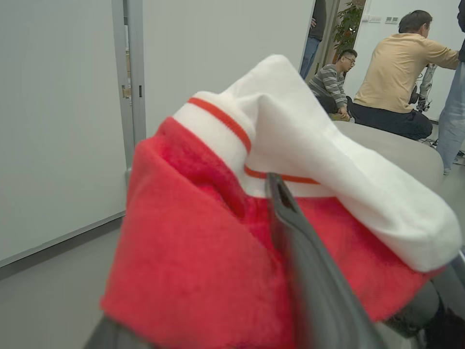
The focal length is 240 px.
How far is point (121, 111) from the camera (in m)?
0.69
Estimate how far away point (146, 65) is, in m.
0.69
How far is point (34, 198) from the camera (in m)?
0.60
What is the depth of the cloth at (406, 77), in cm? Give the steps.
Actual size ~ 51.0 cm
Opposite edges: (393, 111), (423, 37)
Size in pixels = sqrt((423 - 393)**2 + (111 - 37)**2) = 80 px
Depth = focal length * actual size / size in pixels = 240 * 51.0 / 80 = 153.0 cm
